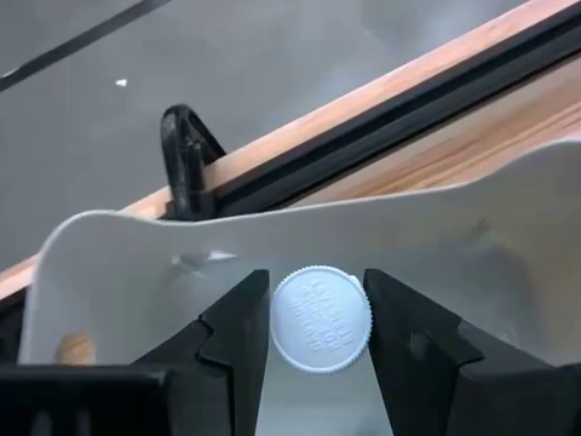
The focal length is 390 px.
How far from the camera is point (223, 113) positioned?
1.210m

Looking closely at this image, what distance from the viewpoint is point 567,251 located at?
0.143 metres

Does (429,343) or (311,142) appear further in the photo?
(311,142)

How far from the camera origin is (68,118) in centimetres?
131.4

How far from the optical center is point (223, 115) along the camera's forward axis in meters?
1.208

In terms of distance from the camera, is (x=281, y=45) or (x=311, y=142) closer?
(x=311, y=142)

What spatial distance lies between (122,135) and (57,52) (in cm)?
48.7

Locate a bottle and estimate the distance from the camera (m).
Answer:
[318, 317], 0.088 m

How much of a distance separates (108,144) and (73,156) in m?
0.128

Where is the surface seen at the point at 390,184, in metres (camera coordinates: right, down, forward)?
(0.050, -0.017, 0.197)

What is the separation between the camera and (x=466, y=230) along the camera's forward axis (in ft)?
0.517

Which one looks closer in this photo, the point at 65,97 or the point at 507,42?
the point at 507,42

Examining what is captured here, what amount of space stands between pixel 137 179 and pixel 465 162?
114.2 centimetres

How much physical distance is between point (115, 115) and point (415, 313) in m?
1.390

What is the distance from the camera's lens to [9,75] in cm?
141.4

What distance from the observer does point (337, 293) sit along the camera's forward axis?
90mm

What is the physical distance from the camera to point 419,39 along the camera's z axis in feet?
3.808

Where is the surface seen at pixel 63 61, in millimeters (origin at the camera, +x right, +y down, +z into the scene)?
(-817, -565, 1396)
